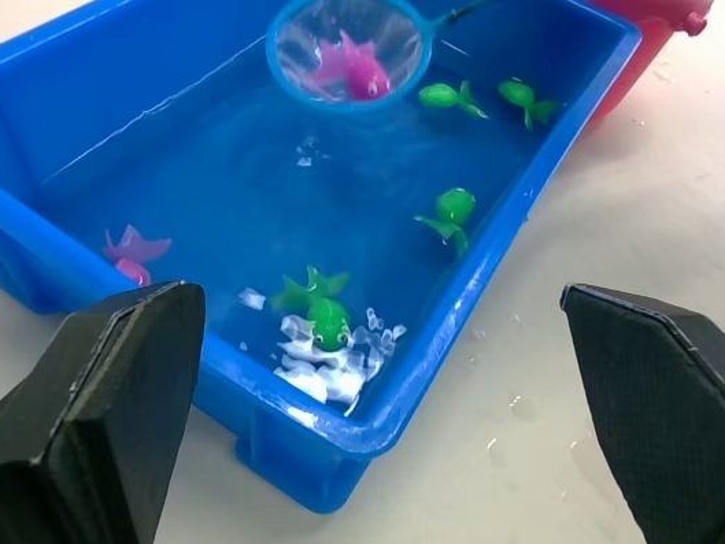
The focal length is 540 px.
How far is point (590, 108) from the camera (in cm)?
25.7
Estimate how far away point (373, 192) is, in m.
0.280
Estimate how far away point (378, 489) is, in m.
0.217
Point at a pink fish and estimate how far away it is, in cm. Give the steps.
Pixel: (346, 60)
Edges: (320, 55), (388, 77)
Span in pixels = sqrt((388 - 320)^2 + (77 - 55)^2) = 71 px
True span: about 3.6 cm
Depth = focal length * true span / span in pixels = 540 * 3.6 / 71 = 27.4 cm
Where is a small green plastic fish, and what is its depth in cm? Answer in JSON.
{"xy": [455, 204], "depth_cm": 27.3}
